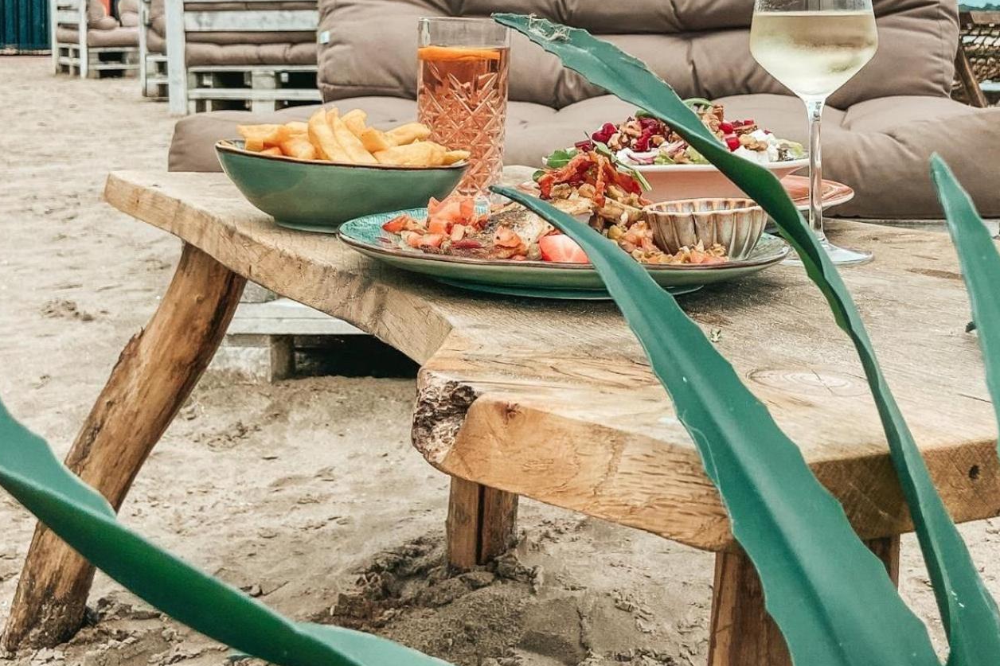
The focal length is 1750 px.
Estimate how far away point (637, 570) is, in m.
1.546
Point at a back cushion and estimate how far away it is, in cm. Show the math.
Pixel: (619, 6)
Edges: (318, 1), (955, 12)
Size in pixels = √((955 - 318)² + (12 - 1)²) = 637 px
Actual size ≈ 109.3 cm
Depth = focal length × actual size / size in pixels = 1750 × 109.3 / 637 = 300.3 cm
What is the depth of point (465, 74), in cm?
133.3
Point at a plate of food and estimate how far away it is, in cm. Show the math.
Pixel: (554, 255)
Edges: (341, 235), (787, 247)
Size in pixels = √((787 - 341)² + (247 - 235)²) = 446 px
Actual size ≈ 27.5 cm
Depth = focal length × actual size / size in pixels = 1750 × 27.5 / 446 = 107.9 cm
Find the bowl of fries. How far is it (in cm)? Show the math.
Pixel: (337, 169)
Edges: (222, 167), (466, 165)
Size in pixels = √((466 - 222)² + (167 - 165)²) = 244 px
Actual size ≈ 17.3 cm
Depth = focal length × actual size / size in pixels = 1750 × 17.3 / 244 = 124.1 cm
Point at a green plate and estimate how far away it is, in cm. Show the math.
Pixel: (541, 270)
Edges: (343, 239), (783, 259)
Size in pixels = √((783 - 343)² + (259 - 239)²) = 440 px
Actual size ≈ 25.8 cm
Depth = focal length × actual size / size in pixels = 1750 × 25.8 / 440 = 102.6 cm
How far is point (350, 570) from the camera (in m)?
1.528
